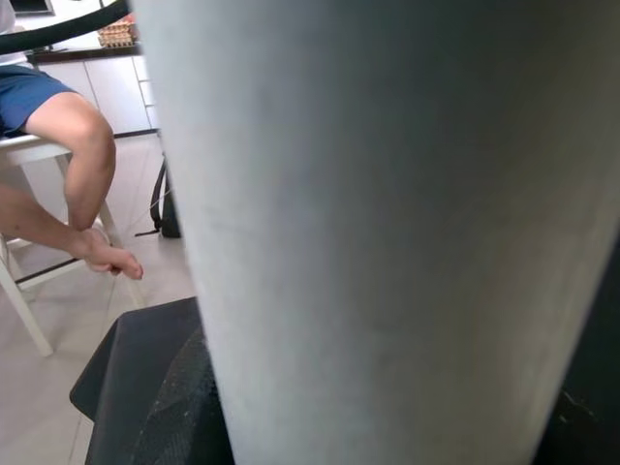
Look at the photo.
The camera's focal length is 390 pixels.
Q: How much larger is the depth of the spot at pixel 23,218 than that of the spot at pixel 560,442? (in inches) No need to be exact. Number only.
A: 35
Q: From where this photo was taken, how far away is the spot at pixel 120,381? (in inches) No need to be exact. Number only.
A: 12
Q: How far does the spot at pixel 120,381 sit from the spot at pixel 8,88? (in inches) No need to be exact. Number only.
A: 38
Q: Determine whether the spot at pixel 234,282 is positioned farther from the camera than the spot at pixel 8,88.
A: No.
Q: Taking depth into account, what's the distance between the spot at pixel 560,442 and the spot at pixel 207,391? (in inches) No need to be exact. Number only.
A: 2
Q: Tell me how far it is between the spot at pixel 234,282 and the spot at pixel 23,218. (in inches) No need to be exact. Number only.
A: 44
